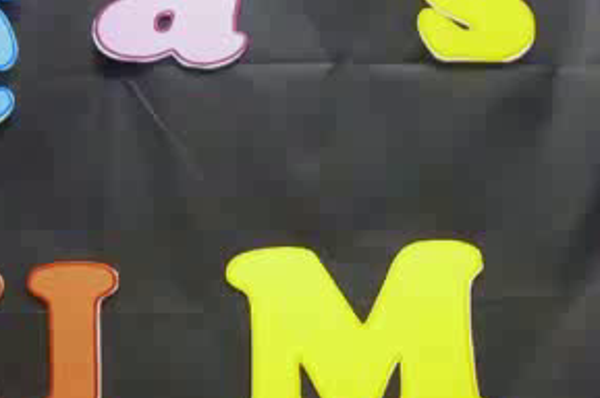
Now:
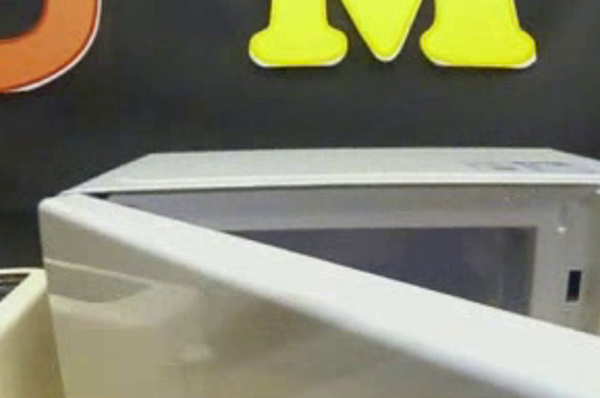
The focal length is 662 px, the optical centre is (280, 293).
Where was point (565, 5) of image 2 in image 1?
[525, 362]
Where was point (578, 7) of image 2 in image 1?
[537, 362]
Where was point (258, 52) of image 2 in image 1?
out of view
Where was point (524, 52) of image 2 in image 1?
out of view
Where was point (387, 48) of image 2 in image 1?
out of view
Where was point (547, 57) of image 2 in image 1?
out of view
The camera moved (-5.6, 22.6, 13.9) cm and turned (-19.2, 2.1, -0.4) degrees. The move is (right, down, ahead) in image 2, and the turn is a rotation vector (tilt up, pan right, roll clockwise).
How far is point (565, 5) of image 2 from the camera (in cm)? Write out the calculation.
Match in image 1: (525, 362)
Lens distortion: too large to triangulate
Estimated depth ≈ 69.6 cm
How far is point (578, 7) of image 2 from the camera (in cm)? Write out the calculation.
Match in image 1: (537, 362)
Lens distortion: too large to triangulate
Estimated depth ≈ 69.4 cm
